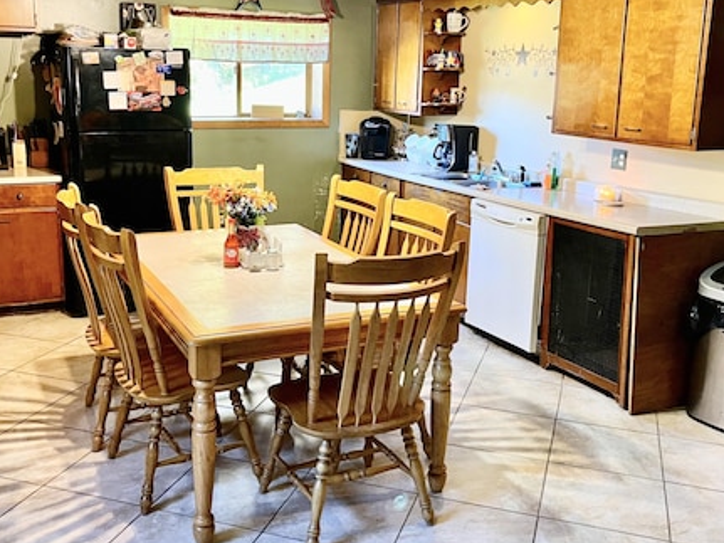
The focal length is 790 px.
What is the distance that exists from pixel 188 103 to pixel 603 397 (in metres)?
2.94

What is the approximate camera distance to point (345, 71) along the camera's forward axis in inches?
229

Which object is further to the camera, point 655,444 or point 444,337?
point 655,444

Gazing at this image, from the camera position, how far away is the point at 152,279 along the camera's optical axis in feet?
9.38

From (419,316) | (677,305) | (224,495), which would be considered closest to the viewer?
(419,316)

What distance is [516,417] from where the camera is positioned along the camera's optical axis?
11.7ft

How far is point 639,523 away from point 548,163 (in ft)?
8.02

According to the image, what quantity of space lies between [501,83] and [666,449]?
8.49ft

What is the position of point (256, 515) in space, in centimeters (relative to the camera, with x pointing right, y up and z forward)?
(-36, -83, 275)

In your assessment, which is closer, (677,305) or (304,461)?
(304,461)

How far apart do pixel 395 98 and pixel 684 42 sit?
95.7 inches

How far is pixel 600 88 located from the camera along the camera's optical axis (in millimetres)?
3923

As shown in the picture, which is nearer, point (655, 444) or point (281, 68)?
point (655, 444)

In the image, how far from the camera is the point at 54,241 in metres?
4.74

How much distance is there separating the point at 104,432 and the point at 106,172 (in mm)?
1895

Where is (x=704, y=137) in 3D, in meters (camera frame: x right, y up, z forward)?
(1.52, 0.60, 3.48)

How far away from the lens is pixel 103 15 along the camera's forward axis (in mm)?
4967

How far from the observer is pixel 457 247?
2.37 metres

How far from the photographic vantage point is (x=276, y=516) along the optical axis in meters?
2.74

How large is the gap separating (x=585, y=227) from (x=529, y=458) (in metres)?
1.17

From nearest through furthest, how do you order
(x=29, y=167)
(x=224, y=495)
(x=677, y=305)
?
(x=224, y=495), (x=677, y=305), (x=29, y=167)

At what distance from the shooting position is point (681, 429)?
352 cm

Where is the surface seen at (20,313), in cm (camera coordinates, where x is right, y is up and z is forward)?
(-209, -26, 480)
